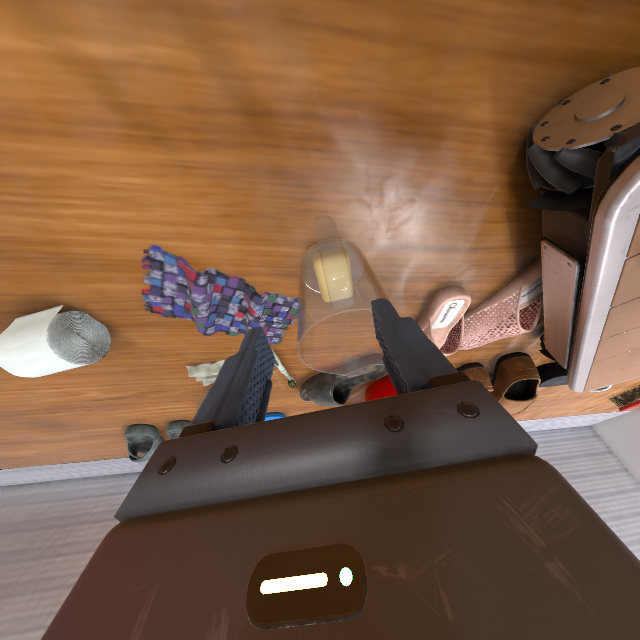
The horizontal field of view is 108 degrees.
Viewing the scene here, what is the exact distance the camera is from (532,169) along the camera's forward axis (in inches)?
9.49

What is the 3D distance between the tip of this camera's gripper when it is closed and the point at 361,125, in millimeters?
216

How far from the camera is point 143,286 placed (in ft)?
1.105

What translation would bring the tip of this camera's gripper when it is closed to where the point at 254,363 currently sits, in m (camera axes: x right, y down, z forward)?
(-0.034, 0.014, -0.036)

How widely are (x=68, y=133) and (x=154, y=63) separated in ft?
0.344

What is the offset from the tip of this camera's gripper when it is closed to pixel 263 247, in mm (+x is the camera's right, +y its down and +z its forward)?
(-77, -106, 159)

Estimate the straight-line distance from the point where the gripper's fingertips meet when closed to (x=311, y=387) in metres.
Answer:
0.451

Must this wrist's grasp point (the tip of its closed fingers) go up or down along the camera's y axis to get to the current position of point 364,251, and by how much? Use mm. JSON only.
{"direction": "up", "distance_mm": 107}

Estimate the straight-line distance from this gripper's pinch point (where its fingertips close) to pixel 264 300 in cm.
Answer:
23.6

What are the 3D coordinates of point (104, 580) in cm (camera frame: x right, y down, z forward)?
(-4.0, 4.8, 4.2)

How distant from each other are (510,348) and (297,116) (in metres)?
0.702

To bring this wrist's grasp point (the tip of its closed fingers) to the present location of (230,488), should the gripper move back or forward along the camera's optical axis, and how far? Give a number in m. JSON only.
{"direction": "back", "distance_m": 0.101}

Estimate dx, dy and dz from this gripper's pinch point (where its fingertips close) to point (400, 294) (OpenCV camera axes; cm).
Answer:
(14.3, -5.3, 25.5)

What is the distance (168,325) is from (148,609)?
0.436 meters

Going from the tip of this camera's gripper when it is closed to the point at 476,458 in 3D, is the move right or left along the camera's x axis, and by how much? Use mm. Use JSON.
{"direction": "right", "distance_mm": 31}

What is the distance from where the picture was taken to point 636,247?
19.9 centimetres

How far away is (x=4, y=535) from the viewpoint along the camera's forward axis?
91.5cm

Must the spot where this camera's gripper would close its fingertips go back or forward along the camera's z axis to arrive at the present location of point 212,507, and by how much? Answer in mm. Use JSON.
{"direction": "back", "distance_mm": 104}

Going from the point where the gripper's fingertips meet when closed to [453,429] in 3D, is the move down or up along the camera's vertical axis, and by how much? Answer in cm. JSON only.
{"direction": "down", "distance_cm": 1.7}

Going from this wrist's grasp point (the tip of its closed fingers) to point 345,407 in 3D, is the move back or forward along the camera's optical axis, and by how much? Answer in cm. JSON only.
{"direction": "back", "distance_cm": 8.9}
